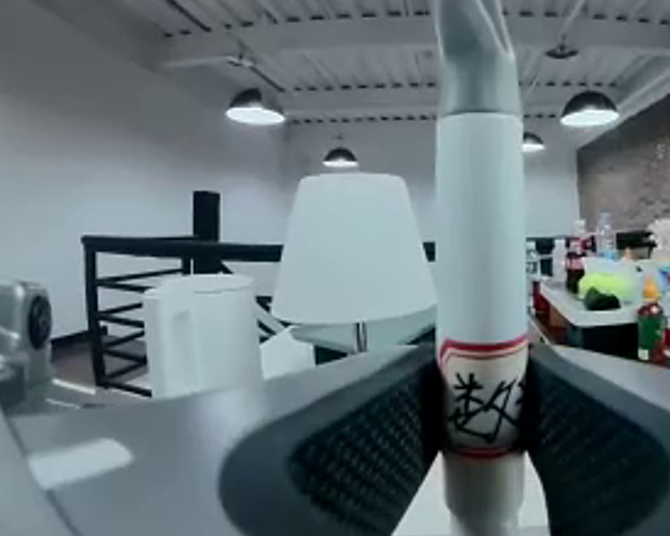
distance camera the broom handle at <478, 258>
8.1 centimeters

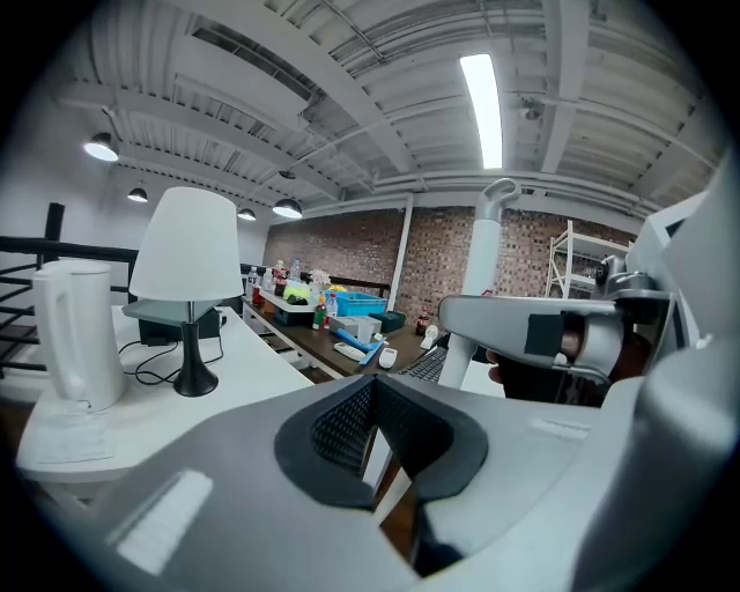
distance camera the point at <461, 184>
203.9 centimeters

